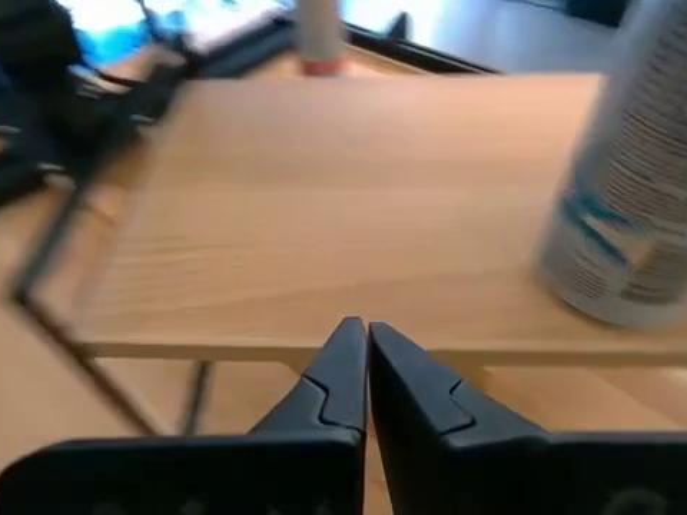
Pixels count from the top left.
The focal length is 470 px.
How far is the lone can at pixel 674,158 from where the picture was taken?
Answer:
About 119 mm.
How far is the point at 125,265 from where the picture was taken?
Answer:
About 201 mm.
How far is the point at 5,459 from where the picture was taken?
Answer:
About 292 mm.
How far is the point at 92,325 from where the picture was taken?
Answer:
About 182 mm.
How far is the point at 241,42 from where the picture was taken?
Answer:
About 636 mm.
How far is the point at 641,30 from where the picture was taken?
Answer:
About 117 mm.
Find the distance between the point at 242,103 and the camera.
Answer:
Estimated at 280 mm.
